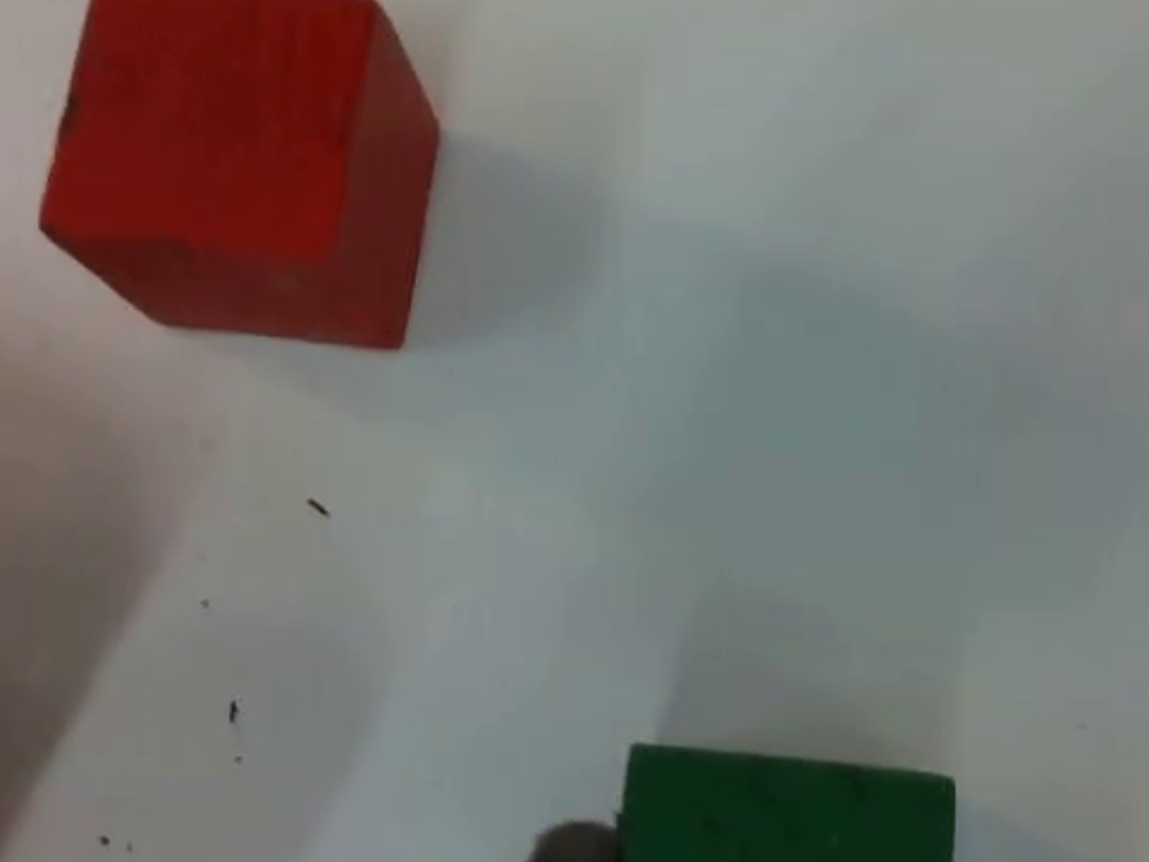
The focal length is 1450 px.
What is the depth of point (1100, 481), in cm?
27.2
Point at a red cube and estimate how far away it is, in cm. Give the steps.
Position in the image: (240, 180)
Opposite edges: (61, 124), (428, 186)
Size in the image = √((428 − 61)² + (186 − 124)²) = 372 px
Physical size ≈ 6.5 cm
Distance from the camera = focal length × physical size / size in the image = 1450 × 6.5 / 372 = 25.3 cm
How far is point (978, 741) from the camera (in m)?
0.263
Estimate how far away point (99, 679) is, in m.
0.272
